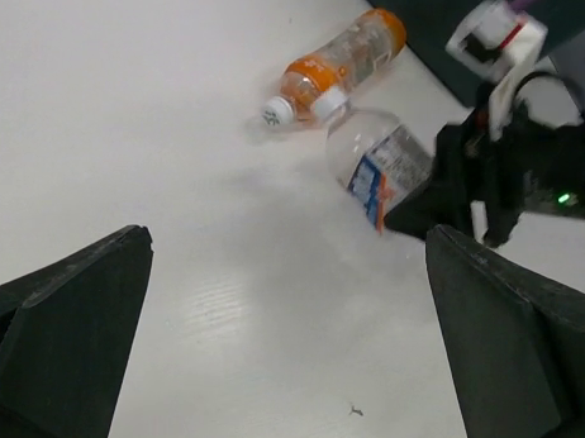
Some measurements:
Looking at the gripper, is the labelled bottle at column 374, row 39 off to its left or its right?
right
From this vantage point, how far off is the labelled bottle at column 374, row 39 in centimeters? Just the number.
54.9
